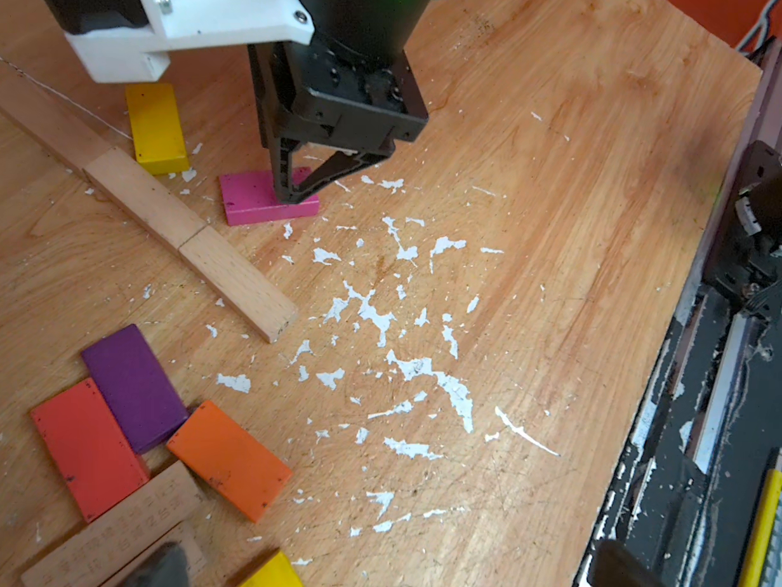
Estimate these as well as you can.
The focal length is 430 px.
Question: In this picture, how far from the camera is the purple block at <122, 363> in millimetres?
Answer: 229

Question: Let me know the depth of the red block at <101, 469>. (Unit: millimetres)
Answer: 211

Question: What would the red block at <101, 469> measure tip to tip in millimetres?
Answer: 61

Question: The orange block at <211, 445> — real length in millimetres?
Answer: 61

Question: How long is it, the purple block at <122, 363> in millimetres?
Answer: 62

